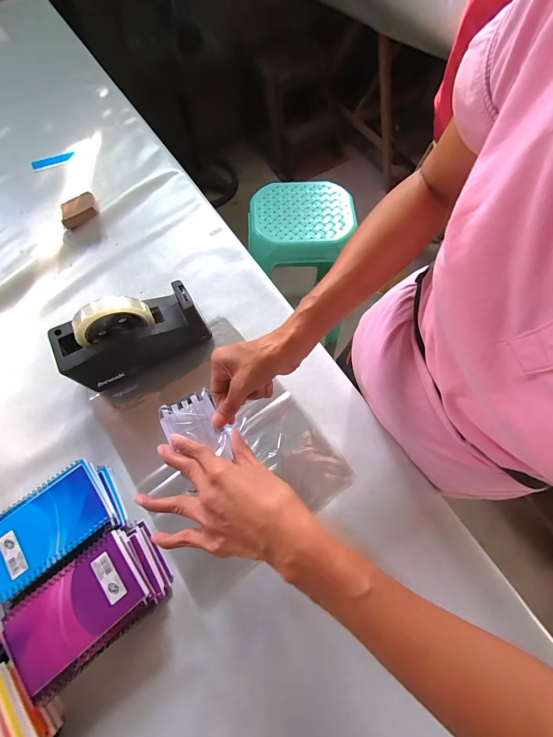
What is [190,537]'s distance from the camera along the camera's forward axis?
263 mm

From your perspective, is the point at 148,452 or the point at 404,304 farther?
the point at 148,452

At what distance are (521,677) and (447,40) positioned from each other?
251.0 cm

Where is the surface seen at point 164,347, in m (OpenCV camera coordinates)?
(-0.174, -0.033, 0.460)

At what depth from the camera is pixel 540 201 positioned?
14.5 centimetres

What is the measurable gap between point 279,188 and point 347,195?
0.227m

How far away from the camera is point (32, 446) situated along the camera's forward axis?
0.454 metres

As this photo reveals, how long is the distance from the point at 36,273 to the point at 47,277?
1.9 cm

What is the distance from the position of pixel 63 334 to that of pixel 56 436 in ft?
0.530

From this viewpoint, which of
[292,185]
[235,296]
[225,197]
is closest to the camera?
[235,296]

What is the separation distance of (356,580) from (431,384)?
199 millimetres

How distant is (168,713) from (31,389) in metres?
0.476

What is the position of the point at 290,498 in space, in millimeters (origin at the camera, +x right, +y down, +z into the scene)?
(11, 103, 236)

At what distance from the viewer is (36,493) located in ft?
1.220

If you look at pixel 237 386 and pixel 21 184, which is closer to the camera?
pixel 237 386

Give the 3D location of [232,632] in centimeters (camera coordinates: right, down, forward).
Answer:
(-5.4, 32.3, 36.3)

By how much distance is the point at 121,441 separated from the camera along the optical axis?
448 millimetres

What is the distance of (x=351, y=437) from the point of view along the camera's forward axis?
1.465 feet

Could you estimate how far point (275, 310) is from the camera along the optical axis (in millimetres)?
528

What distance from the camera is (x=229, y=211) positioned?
6.172ft

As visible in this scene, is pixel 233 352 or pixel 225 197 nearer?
pixel 233 352

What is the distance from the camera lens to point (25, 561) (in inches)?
13.59

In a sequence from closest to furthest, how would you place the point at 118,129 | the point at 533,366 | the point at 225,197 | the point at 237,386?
the point at 533,366 < the point at 237,386 < the point at 118,129 < the point at 225,197
